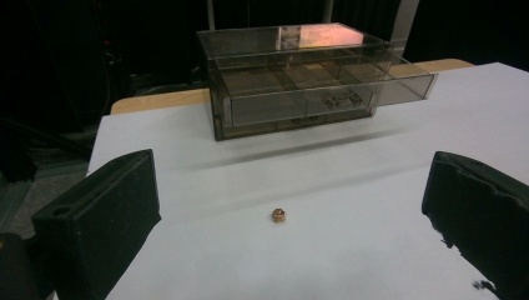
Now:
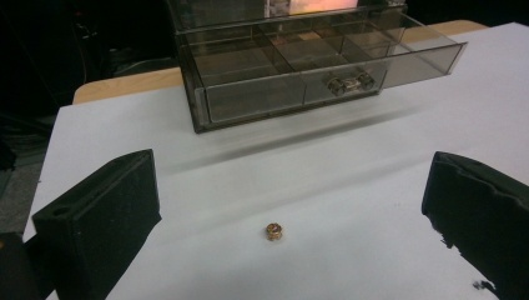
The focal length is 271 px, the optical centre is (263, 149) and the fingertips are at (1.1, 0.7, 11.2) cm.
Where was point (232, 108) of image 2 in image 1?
[250, 115]
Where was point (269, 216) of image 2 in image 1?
[274, 205]
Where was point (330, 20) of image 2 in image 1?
[331, 54]
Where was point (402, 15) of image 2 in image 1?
[390, 52]
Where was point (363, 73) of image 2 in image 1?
[353, 93]
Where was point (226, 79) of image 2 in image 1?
[247, 93]
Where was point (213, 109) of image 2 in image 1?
[235, 117]
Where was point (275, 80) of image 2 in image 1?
[283, 96]
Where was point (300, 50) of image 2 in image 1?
[304, 76]
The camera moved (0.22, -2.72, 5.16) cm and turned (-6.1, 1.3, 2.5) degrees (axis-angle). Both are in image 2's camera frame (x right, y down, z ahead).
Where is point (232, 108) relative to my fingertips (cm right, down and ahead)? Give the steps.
Same point in image 1: (250, 115)
Lens distortion: small
Corrected for the turn = (250, 115) rotated by (6.1, -1.3, -2.5) degrees = (241, 86)
Shift in y = 86 - 108 = -22 px
Pixels from centre = 86 - 149 = -63 px
Depth = (focal length × move down - pixels from centre × move ahead) / shift = (271 × (-2.72) - (-63) × 5.16) / (-22) = (-737.12 - (-325.08)) / (-22) = -412.04 / (-22) = 18.7 cm
Right of the camera = (x - centre x) × depth / focal length = (232 - 263) × 18.7 / 271 = -2.1 cm
Down from the camera = (y - centre y) × depth / focal length = (108 - 149) × 18.7 / 271 = -2.8 cm
From the fingertips = (right, down, depth) - fingertips = (-2.1, -2.8, 18.7) - (1.1, 0.7, 11.2) = (-3.2, -3.5, 7.5) cm
Is that point where the fingertips would close? no
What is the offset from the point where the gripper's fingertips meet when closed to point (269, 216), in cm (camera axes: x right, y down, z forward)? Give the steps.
Same point in image 1: (274, 205)
Lens distortion: small
Corrected for the turn = (274, 205) rotated by (6.1, -1.3, -2.5) degrees = (269, 175)
Shift in y = 175 - 216 = -41 px
Pixels from centre = 175 - 149 = 26 px
Depth = (focal length × move down - pixels from centre × move ahead) / shift = (271 × (-2.72) - 26 × 5.16) / (-41) = (-737.12 - 134.16) / (-41) = -871.28 / (-41) = 21.3 cm
Right of the camera = (x - centre x) × depth / focal length = (269 - 263) × 21.3 / 271 = 0.5 cm
Down from the camera = (y - centre y) × depth / focal length = (216 - 149) × 21.3 / 271 = 5.3 cm
From the fingertips = (right, down, depth) - fingertips = (0.5, 5.3, 21.3) - (1.1, 0.7, 11.2) = (-0.6, 4.6, 10.1) cm
Is that point where the fingertips would close? no
